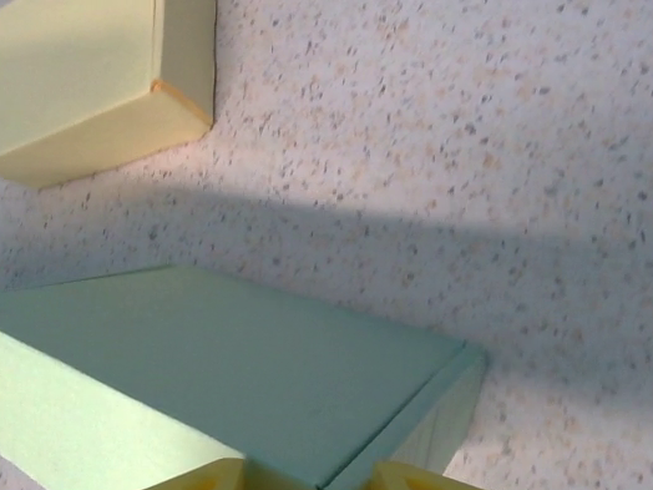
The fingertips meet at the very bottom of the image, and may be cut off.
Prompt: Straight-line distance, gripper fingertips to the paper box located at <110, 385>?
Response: 5.3 centimetres

